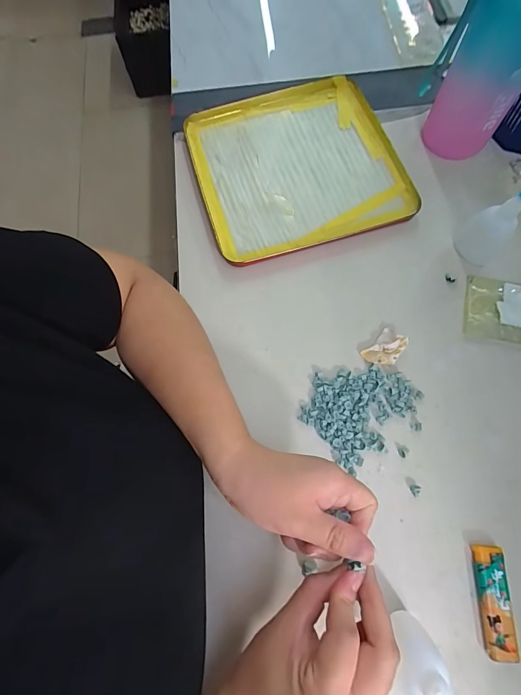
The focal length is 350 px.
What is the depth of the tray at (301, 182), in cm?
43.0
